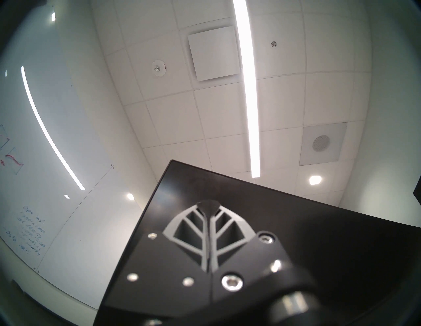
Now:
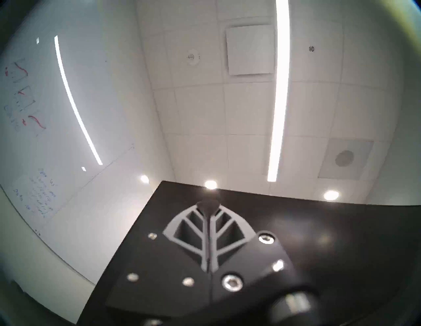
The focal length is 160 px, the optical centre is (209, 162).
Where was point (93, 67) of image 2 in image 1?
[59, 94]
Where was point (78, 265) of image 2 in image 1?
[81, 296]
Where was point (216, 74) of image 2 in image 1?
[185, 82]
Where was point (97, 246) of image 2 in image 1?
[95, 274]
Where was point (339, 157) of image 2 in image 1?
[316, 143]
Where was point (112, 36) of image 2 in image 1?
[75, 59]
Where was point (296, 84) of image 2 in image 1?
[264, 80]
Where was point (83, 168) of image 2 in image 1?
[66, 196]
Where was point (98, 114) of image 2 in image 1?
[71, 140]
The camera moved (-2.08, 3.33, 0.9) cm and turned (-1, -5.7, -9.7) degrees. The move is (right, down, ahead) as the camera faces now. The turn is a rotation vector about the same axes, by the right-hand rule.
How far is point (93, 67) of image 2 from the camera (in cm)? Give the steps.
Same point in image 1: (59, 94)
Lens distortion: too large to triangulate
Estimated depth ~ 113.3 cm
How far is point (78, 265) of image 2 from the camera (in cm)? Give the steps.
Same point in image 1: (81, 296)
Lens distortion: too large to triangulate
Estimated depth ~ 105.6 cm
